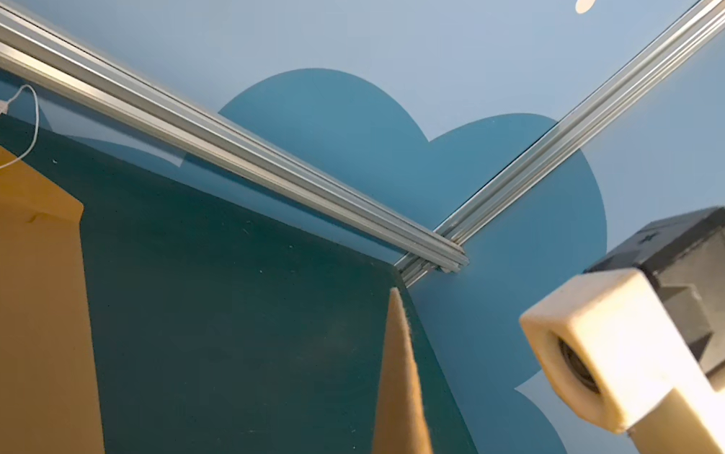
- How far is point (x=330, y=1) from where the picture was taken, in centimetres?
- 47.8 cm
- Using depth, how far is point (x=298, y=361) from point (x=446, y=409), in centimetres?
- 26.3 cm
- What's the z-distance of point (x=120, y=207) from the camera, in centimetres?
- 44.5 cm
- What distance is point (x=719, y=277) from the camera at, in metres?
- 0.112 m
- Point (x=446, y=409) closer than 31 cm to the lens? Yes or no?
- no
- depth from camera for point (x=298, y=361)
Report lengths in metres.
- 0.482 m
